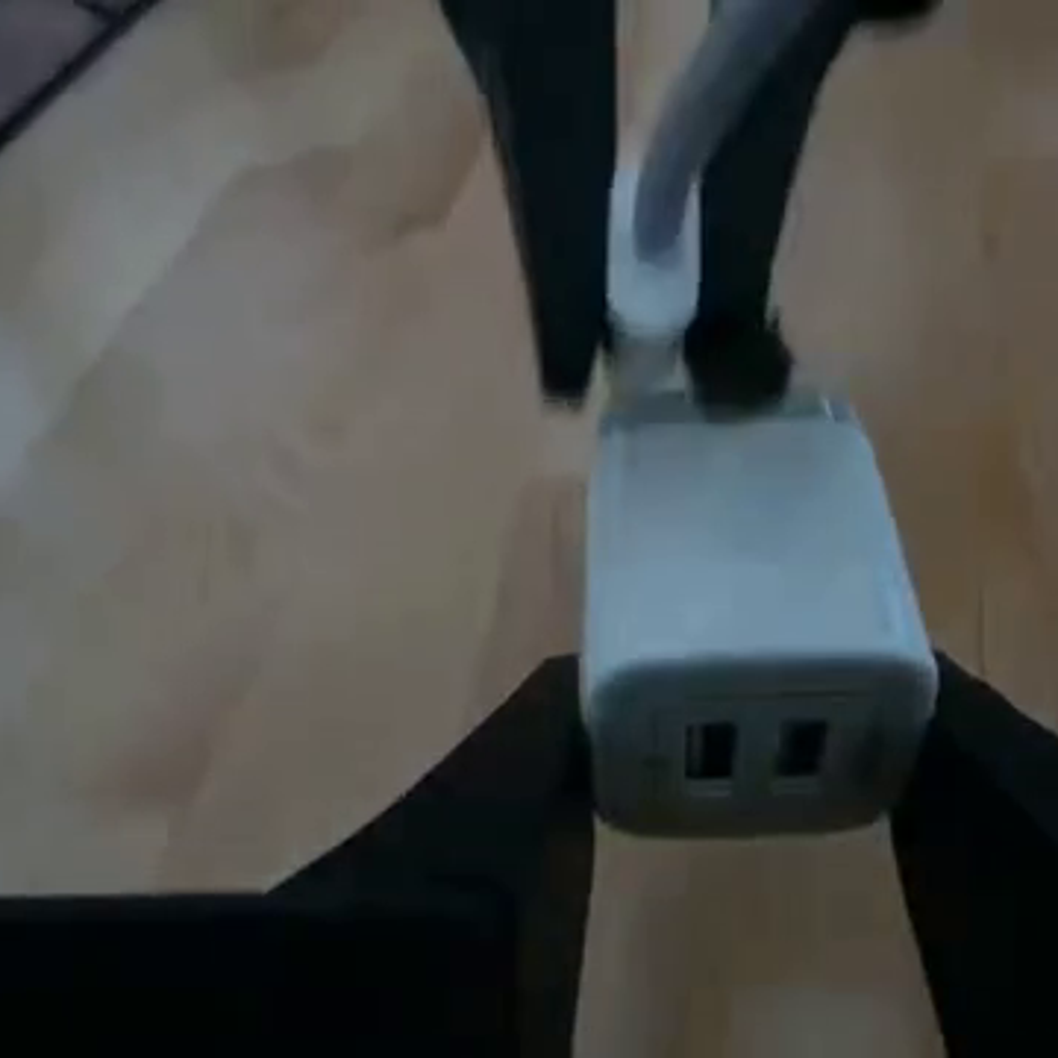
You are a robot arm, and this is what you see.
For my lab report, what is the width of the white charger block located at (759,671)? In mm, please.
28 millimetres
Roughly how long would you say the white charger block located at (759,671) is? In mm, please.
40 millimetres
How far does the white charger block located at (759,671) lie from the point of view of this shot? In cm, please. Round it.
7 centimetres
